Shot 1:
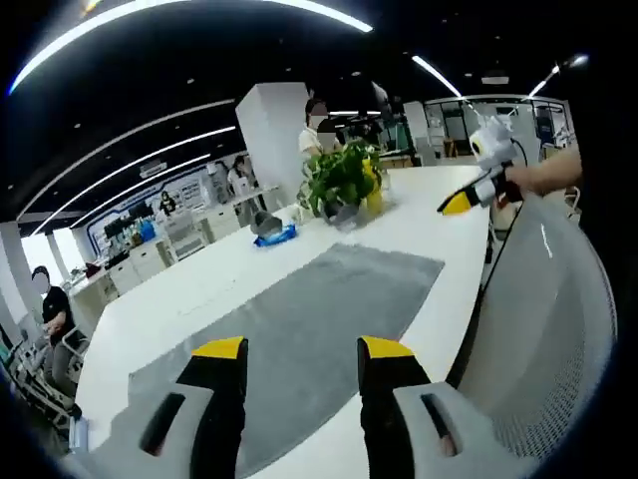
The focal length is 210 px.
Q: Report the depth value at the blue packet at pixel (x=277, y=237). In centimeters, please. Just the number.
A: 80.6
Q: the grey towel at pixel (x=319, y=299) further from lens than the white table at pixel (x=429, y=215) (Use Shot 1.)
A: no
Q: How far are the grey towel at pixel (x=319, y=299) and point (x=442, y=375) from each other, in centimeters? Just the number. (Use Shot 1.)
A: 28.5
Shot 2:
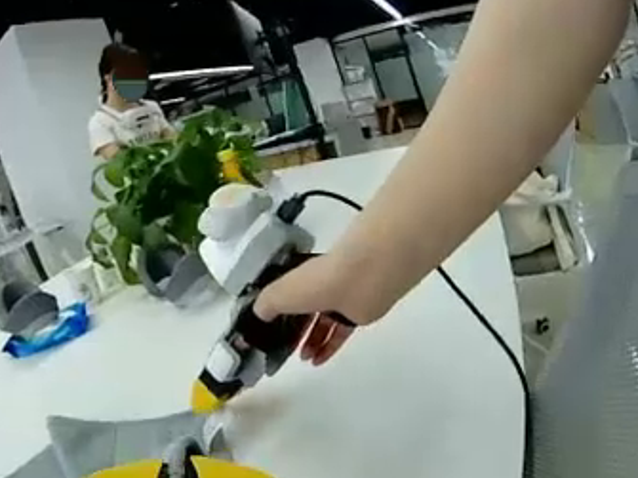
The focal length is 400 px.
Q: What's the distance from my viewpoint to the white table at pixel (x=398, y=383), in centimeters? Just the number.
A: 35.3
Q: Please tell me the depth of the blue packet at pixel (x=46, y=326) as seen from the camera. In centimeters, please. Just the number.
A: 56.1
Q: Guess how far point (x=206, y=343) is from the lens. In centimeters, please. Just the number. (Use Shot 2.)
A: 48.9
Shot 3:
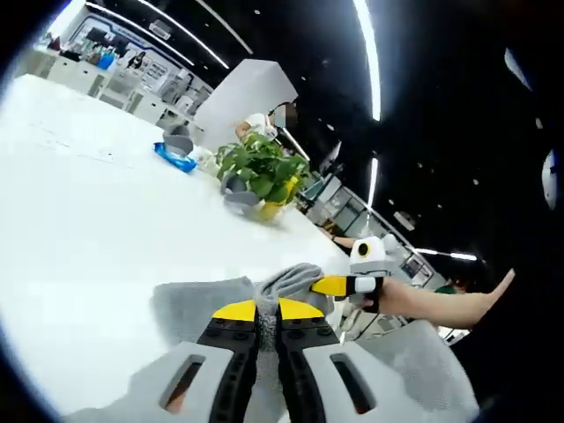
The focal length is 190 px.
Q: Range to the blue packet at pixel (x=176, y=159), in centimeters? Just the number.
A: 54.4
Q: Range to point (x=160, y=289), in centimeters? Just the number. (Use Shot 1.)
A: 70.9
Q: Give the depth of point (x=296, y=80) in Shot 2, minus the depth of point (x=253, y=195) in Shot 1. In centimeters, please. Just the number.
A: -118.0
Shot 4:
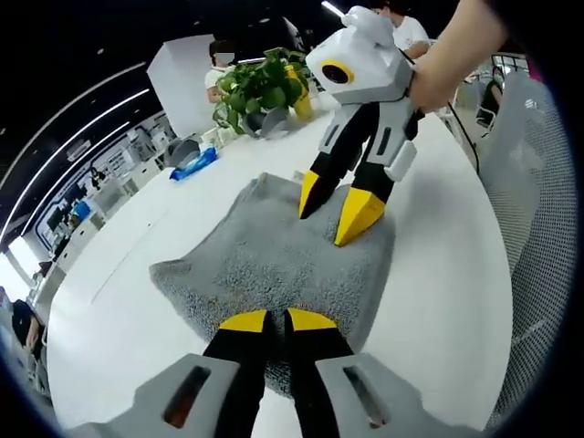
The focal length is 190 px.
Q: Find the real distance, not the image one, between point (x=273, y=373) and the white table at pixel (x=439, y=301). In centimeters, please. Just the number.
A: 12.8
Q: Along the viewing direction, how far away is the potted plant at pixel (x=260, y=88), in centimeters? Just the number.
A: 49.7
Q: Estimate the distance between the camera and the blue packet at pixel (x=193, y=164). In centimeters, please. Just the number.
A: 53.7
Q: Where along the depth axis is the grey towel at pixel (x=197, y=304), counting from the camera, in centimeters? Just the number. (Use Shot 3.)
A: 19.5
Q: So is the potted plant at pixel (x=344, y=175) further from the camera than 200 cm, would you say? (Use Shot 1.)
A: no
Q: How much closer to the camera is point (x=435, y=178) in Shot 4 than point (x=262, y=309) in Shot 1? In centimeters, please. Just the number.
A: 24.4
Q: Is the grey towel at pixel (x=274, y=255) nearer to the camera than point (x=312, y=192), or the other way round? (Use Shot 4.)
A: grey towel at pixel (x=274, y=255)
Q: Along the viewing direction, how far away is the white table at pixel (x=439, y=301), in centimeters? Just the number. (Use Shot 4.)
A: 10.2
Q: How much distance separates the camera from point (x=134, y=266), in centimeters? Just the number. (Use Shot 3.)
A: 17.7
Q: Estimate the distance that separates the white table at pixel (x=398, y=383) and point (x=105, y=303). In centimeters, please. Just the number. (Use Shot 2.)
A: 61.7
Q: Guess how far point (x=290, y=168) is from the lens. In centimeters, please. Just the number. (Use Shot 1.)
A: 341.7
